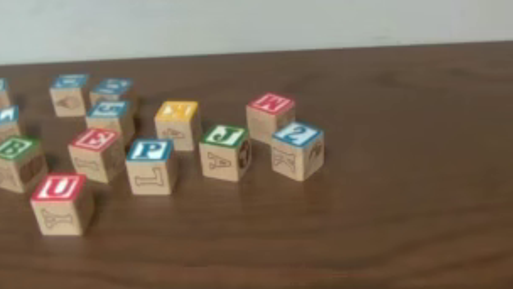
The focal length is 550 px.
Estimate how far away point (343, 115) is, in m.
0.490
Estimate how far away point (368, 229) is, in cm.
36.1
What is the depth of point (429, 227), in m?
0.359
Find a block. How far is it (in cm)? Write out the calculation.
Pixel: (61, 200)
Edge pixels: (31, 204), (93, 204)
Size in the image = 93 - 31 = 62 px
Actual size ≈ 4.0 cm
Distance from the camera = focal length × actual size / size in the image = 550 × 4.0 / 62 = 35.5 cm
